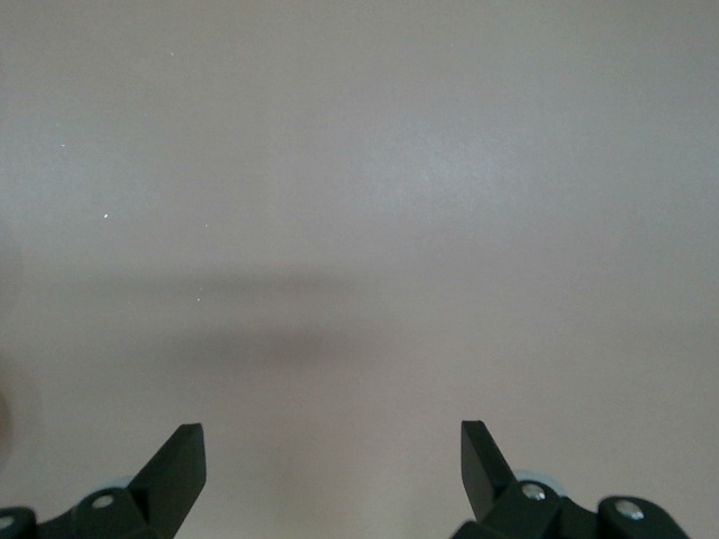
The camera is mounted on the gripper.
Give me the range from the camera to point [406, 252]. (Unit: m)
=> 0.562m.
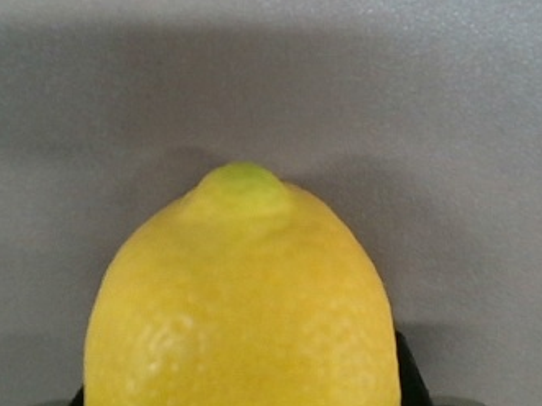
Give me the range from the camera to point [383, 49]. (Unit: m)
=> 0.142m.
